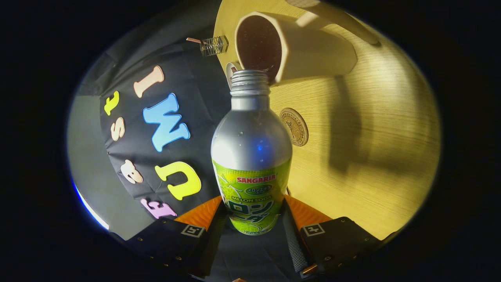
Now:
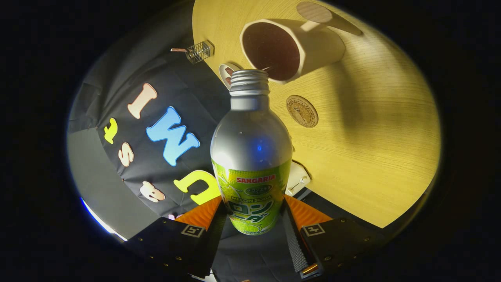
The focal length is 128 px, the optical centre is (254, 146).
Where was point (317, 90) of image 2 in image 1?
[313, 106]
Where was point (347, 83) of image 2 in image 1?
[349, 104]
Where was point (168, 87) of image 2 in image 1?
[176, 74]
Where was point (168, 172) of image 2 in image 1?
[152, 157]
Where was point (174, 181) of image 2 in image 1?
[156, 167]
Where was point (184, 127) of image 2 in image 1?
[179, 116]
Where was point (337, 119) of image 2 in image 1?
[327, 143]
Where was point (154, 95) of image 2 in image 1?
[161, 79]
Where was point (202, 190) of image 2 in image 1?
[180, 182]
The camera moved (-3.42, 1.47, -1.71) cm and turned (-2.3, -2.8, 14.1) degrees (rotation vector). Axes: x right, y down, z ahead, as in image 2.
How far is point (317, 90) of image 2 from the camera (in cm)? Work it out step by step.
In image 1: (313, 106)
Lens distortion: too large to triangulate
Depth: about 21.0 cm
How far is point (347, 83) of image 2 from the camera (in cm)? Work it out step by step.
In image 1: (349, 104)
Lens distortion: too large to triangulate
Depth: about 13.8 cm
